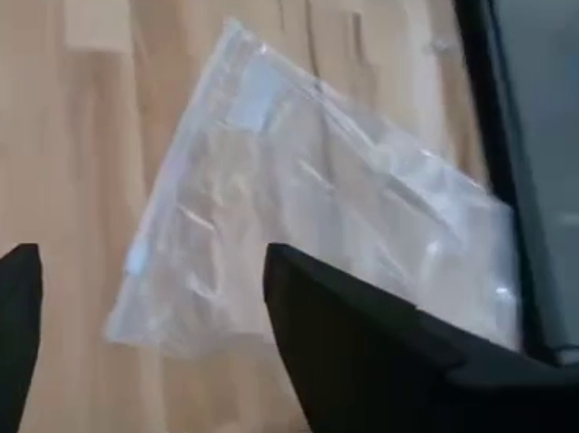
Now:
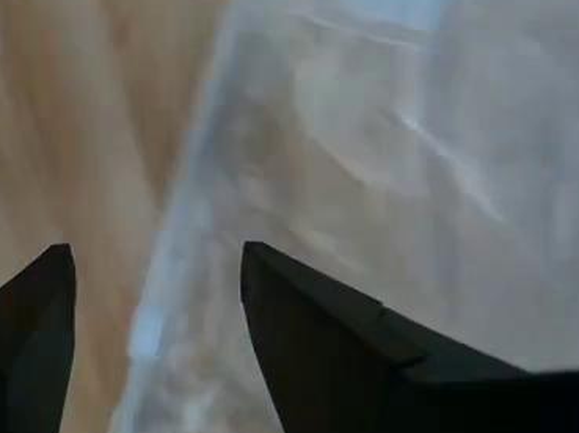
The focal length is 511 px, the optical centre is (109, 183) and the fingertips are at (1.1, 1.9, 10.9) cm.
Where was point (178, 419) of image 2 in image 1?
[147, 326]
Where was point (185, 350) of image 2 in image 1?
[159, 270]
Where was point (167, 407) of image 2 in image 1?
[143, 312]
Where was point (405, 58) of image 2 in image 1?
[250, 141]
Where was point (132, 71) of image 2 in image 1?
[147, 123]
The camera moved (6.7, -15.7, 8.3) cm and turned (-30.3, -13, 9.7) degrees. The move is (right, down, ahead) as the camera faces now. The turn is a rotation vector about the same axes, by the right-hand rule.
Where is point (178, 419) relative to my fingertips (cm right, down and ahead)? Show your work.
Match in image 1: (147, 326)
Lens distortion: small
Without the rotation = (147, 326) rotated by (30.3, 13, -9.7) degrees = (271, 30)
Shift in y = 30 - 419 = -389 px
Pixels from centre = 30 - 183 = -153 px
Depth = (focal length * move down - pixels from centre * move ahead) / shift = (511 * (-15.7) - (-153) * 8.3) / (-389) = (-8022.7 - (-1269.9)) / (-389) = -6752.8 / (-389) = 17.4 cm
Right of the camera = (x - centre x) * depth / focal length = (178 - 109) * 17.4 / 511 = 2.3 cm
Down from the camera = (y - centre y) * depth / focal length = (419 - 183) * 17.4 / 511 = 8.0 cm
From the fingertips = (right, down, depth) - fingertips = (2.3, 8.0, 17.4) - (1.1, 1.9, 10.9) = (1.2, 6.1, 6.5) cm
Between the fingers? no
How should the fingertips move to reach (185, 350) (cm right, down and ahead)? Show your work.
Match in image 1: (159, 270)
Lens distortion: small
Without the rotation = (159, 270) rotated by (30.3, 13, -9.7) degrees = (281, -35)
Shift in y = -35 - 350 = -385 px
Pixels from centre = -35 - 183 = -218 px
Depth = (focal length * move down - pixels from centre * move ahead) / shift = (511 * (-15.7) - (-218) * 8.3) / (-385) = (-8022.7 - (-1809.4)) / (-385) = -6213.3 / (-385) = 16.1 cm
Right of the camera = (x - centre x) * depth / focal length = (185 - 109) * 16.1 / 511 = 2.4 cm
Down from the camera = (y - centre y) * depth / focal length = (350 - 183) * 16.1 / 511 = 5.3 cm
From the fingertips = (right, down, depth) - fingertips = (2.4, 5.3, 16.1) - (1.1, 1.9, 10.9) = (1.3, 3.4, 5.2) cm
Between the fingers? no
